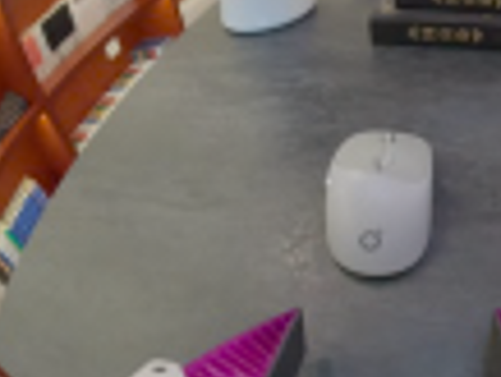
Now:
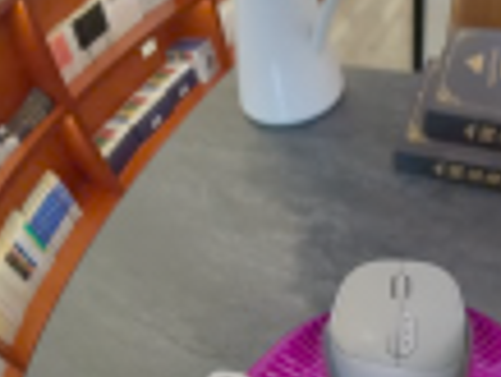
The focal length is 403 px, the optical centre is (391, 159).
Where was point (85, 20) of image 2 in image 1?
[53, 21]
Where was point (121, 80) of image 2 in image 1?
[89, 83]
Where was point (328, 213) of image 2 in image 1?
[315, 78]
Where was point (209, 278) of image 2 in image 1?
[203, 143]
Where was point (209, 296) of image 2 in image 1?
[203, 157]
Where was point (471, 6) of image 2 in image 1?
out of view
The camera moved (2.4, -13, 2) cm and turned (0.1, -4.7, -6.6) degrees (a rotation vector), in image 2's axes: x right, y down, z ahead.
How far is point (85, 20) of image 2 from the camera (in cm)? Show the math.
In image 1: (53, 21)
Lens distortion: too large to triangulate
Depth ≈ 104.6 cm
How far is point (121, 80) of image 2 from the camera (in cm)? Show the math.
In image 1: (89, 83)
Lens distortion: too large to triangulate
Depth ≈ 144.5 cm
